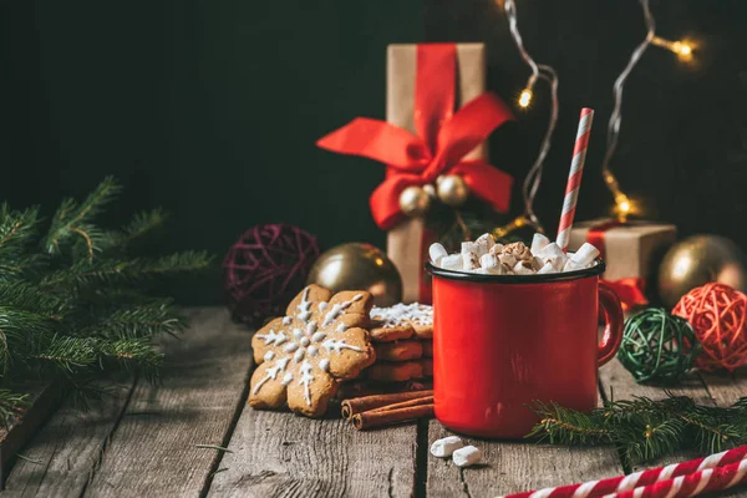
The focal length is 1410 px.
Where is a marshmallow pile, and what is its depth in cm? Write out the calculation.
Location: (513, 257)
Endpoints: (430, 255), (598, 255)
Apparent span = 598 − 430 = 168 px
Physical span ≈ 7.8 cm
Distance = focal length × physical span ÷ apparent span = 1410 × 7.8 ÷ 168 = 65.5 cm
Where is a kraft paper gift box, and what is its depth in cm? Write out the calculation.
Location: (401, 116)
Endpoints: (406, 300), (456, 44)
Apparent span = √((456 − 406)² + (300 − 44)²) = 261 px
Physical span ≈ 16.8 cm
Distance = focal length × physical span ÷ apparent span = 1410 × 16.8 ÷ 261 = 90.8 cm
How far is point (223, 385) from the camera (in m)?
0.763
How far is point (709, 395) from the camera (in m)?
0.737
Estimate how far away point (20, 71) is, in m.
0.940
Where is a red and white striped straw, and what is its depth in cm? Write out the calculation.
Location: (574, 177)
Endpoints: (560, 248), (588, 107)
Apparent span = √((588 − 560)² + (248 − 107)²) = 144 px
Physical span ≈ 6.8 cm
Distance = focal length × physical span ÷ apparent span = 1410 × 6.8 ÷ 144 = 66.6 cm
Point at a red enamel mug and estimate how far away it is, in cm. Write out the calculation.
Location: (518, 345)
Endpoints: (433, 382), (618, 303)
Apparent span = √((618 − 433)² + (382 − 303)²) = 201 px
Physical span ≈ 9.3 cm
Distance = focal length × physical span ÷ apparent span = 1410 × 9.3 ÷ 201 = 65.2 cm
